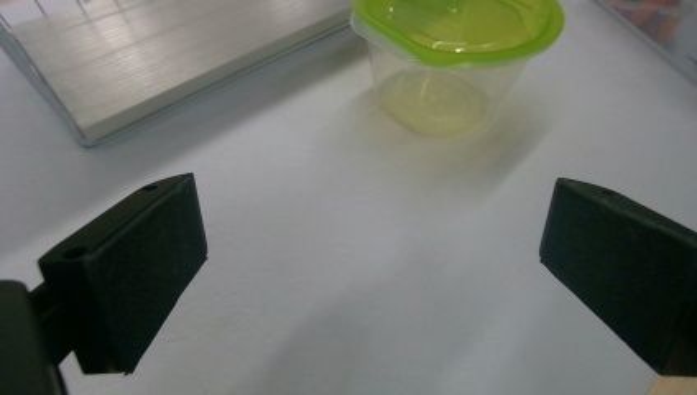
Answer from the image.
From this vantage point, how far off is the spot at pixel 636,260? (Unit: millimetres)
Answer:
69 mm
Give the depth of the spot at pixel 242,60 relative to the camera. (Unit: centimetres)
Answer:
24.0 cm
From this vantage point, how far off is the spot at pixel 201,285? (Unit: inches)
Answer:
6.1 in
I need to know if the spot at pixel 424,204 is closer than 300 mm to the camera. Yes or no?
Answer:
yes
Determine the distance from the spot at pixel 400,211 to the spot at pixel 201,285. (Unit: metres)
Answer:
0.099 m
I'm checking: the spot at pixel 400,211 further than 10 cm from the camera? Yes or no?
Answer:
yes
